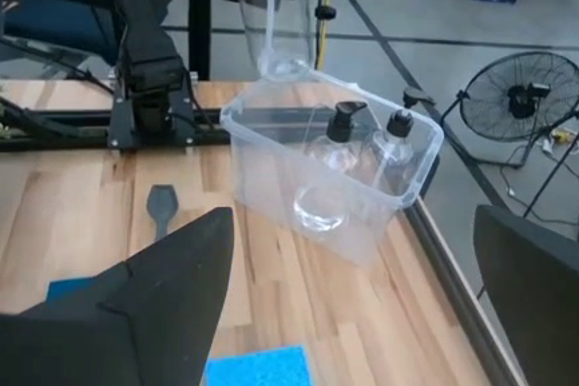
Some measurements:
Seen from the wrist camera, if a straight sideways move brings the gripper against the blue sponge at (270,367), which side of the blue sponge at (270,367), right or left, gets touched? right
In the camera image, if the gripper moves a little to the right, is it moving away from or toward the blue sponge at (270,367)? away from
